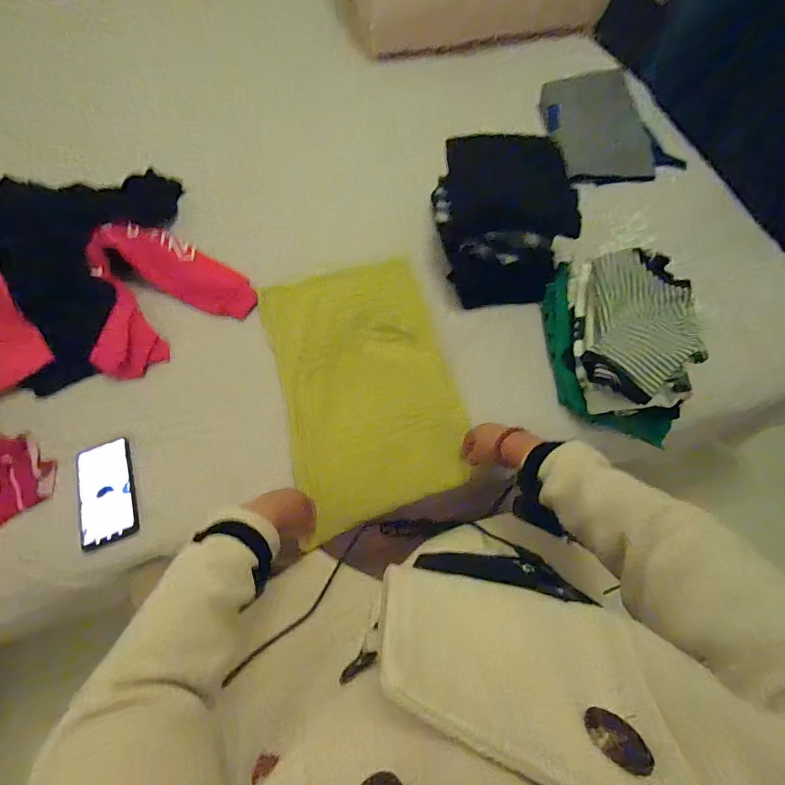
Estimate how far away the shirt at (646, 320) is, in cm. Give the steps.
Endpoints: (637, 248), (637, 409)
Physical size ≈ 25.5 cm
Size in pixels = 409 - 248 = 161 px
Focal length ≈ 410 px
Depth = focal length · physical size / size in pixels = 410 · 25.5 / 161 = 64.9 cm
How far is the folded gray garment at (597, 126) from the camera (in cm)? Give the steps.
Endpoints: (544, 126), (645, 126)
Physical size ≈ 25.7 cm
Size in pixels = 645 - 544 = 101 px
Depth = focal length · physical size / size in pixels = 410 · 25.7 / 101 = 104.3 cm
